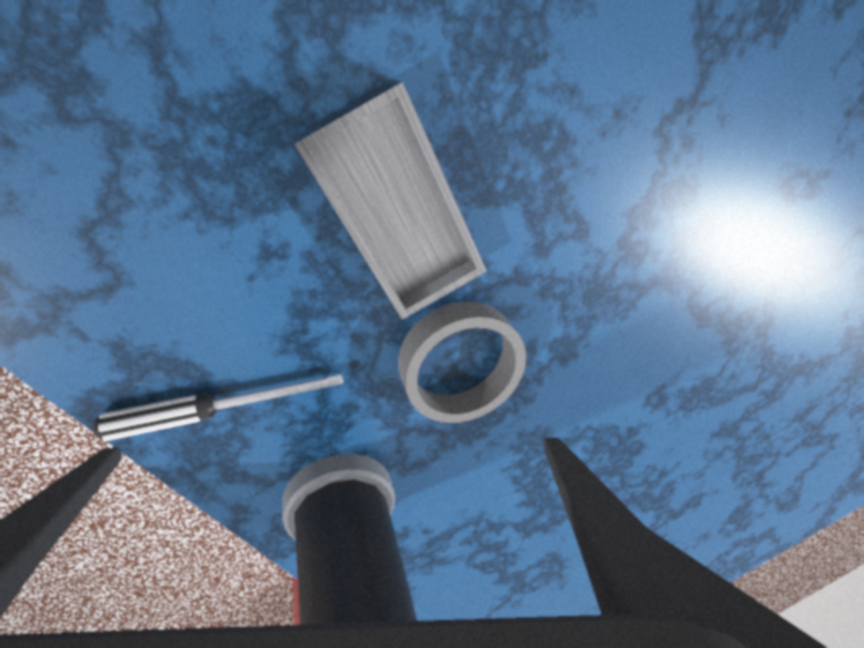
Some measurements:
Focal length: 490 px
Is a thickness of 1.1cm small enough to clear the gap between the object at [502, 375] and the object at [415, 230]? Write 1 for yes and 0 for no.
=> 1
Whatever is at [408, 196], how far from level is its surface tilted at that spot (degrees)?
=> 0°
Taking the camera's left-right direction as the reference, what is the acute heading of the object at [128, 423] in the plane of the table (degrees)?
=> 2°
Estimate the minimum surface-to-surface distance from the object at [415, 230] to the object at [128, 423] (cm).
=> 6.1cm
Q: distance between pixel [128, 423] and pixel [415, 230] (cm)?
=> 21.5cm
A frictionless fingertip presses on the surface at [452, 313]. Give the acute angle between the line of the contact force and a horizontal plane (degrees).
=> 0°
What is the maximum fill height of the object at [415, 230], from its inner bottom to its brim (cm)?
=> 1.4cm
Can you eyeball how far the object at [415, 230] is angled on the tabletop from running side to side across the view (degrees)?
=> 65°
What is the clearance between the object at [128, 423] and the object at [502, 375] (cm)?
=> 4.2cm
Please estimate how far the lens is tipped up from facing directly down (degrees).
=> 34°
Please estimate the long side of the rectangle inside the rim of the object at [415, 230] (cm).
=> 11.4cm
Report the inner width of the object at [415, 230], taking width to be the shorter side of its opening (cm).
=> 5.3cm
